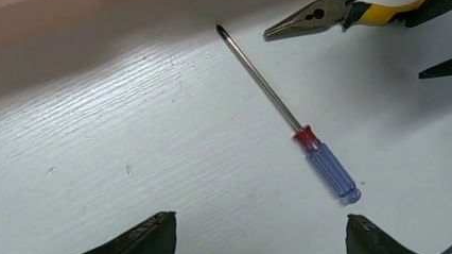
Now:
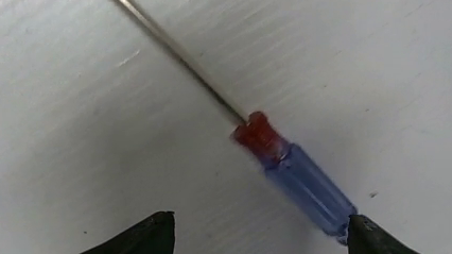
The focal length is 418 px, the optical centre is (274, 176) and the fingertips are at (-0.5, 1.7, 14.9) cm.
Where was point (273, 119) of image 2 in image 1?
[314, 129]
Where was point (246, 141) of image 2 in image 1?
[299, 137]
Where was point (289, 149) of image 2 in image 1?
[320, 146]
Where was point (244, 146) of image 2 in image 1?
[298, 140]
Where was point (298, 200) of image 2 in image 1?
[323, 174]
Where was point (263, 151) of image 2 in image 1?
[307, 144]
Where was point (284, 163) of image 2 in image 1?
[317, 152]
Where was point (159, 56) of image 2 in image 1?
[265, 95]
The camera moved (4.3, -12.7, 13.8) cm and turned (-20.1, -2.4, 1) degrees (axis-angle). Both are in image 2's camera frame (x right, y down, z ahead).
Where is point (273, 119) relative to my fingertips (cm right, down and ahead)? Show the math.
In image 1: (314, 129)
Lens distortion: small
Corrected for the turn = (314, 129) rotated by (20.1, 2.4, -1) degrees = (335, -34)
Disparity in y = -34 - 119 = -153 px
Pixels from centre = -34 - 176 = -210 px
Depth = (focal length · move down - pixels from centre · move ahead) / disparity = (418 · (-12.7) - (-210) · 13.8) / (-153) = (-5308.6 - (-2898)) / (-153) = -2410.6 / (-153) = 15.8 cm
Right of the camera = (x - centre x) · depth / focal length = (273 - 274) · 15.8 / 418 = 0.0 cm
Down from the camera = (y - centre y) · depth / focal length = (119 - 176) · 15.8 / 418 = -2.2 cm
From the fingertips = (right, down, depth) - fingertips = (0.0, -2.2, 15.8) - (-0.5, 1.7, 14.9) = (0.5, -3.9, 0.9) cm
Would closing now pinch that exact spot? no
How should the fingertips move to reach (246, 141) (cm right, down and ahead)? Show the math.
In image 1: (299, 137)
Lens distortion: small
Corrected for the turn = (299, 137) rotated by (20.1, 2.4, -1) degrees = (318, -24)
Disparity in y = -24 - 141 = -165 px
Pixels from centre = -24 - 176 = -200 px
Depth = (focal length · move down - pixels from centre · move ahead) / disparity = (418 · (-12.7) - (-200) · 13.8) / (-165) = (-5308.6 - (-2760)) / (-165) = -2548.6 / (-165) = 15.4 cm
Right of the camera = (x - centre x) · depth / focal length = (246 - 274) · 15.4 / 418 = -1.0 cm
Down from the camera = (y - centre y) · depth / focal length = (141 - 176) · 15.4 / 418 = -1.3 cm
From the fingertips = (right, down, depth) - fingertips = (-1.0, -1.3, 15.4) - (-0.5, 1.7, 14.9) = (-0.5, -3.0, 0.5) cm
Would closing now pinch that exact spot? no
